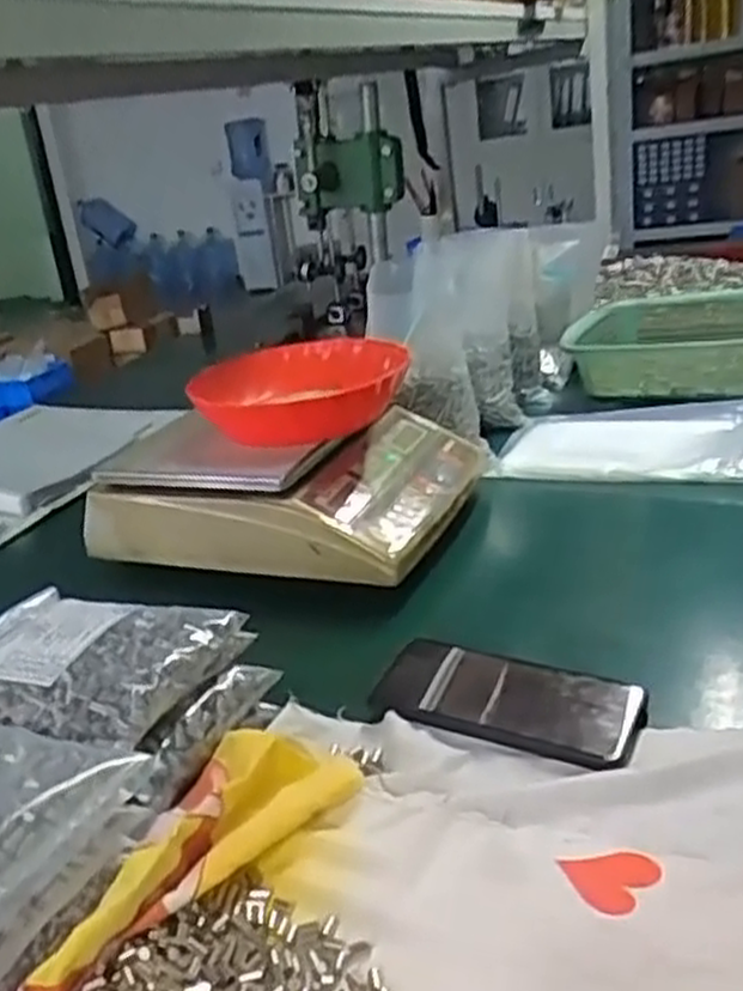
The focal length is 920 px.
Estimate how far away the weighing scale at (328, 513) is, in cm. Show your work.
Edges: (89, 556), (486, 452)
True size across the line of sight ≈ 41.3 cm
Apparent size = √((486 - 89)² + (556 - 452)²) = 410 px
Distance = focal length · true size / apparent size = 920 · 41.3 / 410 = 92.7 cm
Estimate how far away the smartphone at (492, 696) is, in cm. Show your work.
Edges: (383, 675), (638, 733)
True size across the line of sight ≈ 16.8 cm
Apparent size = √((638 - 383)² + (733 - 675)²) = 262 px
Distance = focal length · true size / apparent size = 920 · 16.8 / 262 = 59.0 cm
